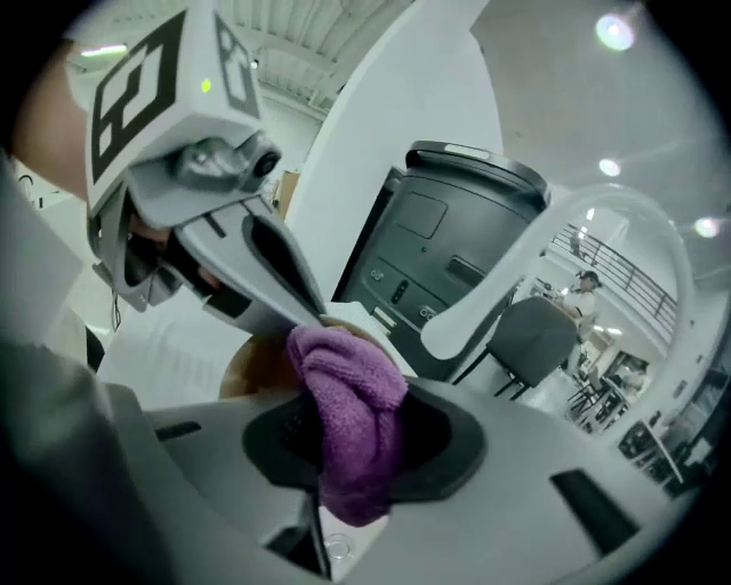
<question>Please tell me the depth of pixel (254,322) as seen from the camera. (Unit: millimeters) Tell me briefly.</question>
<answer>The range from the camera to pixel (254,322) is 79 mm.</answer>
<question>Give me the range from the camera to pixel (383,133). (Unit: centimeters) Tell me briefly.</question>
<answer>From the lens, pixel (383,133) is about 42.9 cm away.</answer>
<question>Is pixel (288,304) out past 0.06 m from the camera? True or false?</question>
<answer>true</answer>
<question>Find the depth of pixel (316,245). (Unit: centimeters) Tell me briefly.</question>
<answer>The distance from the camera to pixel (316,245) is 55.0 cm.</answer>
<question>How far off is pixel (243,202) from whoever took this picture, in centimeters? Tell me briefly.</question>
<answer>The distance from the camera to pixel (243,202) is 8.4 cm.</answer>
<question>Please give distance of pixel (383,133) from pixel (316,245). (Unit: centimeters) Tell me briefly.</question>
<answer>The 3D distance between pixel (383,133) and pixel (316,245) comes to 42.3 cm.</answer>
